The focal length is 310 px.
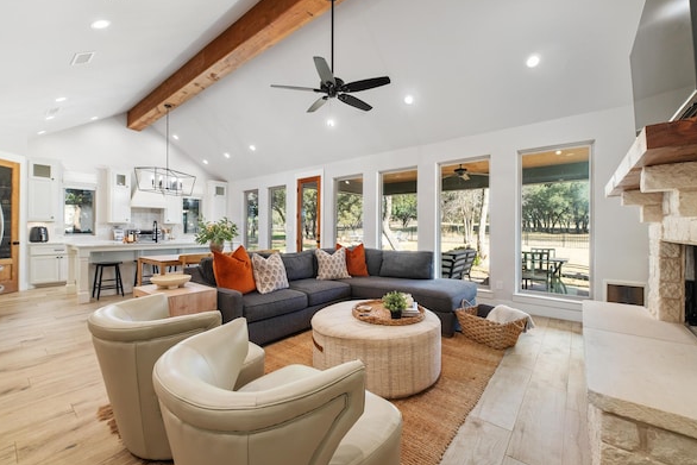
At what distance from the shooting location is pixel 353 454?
104 centimetres

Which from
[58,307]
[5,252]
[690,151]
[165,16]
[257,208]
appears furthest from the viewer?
[257,208]

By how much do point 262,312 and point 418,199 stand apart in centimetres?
340

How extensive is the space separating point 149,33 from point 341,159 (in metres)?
3.75

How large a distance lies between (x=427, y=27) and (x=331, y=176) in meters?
3.68

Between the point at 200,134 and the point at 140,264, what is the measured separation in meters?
3.70

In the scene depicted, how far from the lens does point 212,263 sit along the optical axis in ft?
11.0

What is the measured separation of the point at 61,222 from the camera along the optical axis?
21.6 feet

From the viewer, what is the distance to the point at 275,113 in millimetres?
5835

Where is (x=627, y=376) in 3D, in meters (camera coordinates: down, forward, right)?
(0.62, 1.33, 1.20)

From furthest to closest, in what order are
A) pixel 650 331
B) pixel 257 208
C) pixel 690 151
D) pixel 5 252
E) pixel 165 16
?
pixel 257 208, pixel 5 252, pixel 165 16, pixel 650 331, pixel 690 151

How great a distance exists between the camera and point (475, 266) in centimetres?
504

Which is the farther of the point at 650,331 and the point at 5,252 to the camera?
the point at 5,252

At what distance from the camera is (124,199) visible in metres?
7.30

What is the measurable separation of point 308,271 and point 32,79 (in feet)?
13.2

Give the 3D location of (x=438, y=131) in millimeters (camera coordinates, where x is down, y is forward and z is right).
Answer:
(-1633, 4927, 1450)

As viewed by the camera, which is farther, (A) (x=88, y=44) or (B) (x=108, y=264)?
(B) (x=108, y=264)

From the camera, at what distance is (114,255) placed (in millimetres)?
5189

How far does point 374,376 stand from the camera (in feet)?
7.01

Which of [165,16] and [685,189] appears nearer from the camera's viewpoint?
[685,189]

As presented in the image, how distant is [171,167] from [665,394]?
976 cm

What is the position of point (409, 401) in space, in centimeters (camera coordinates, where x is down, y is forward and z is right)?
(116, 214, 42)

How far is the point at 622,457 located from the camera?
118 cm
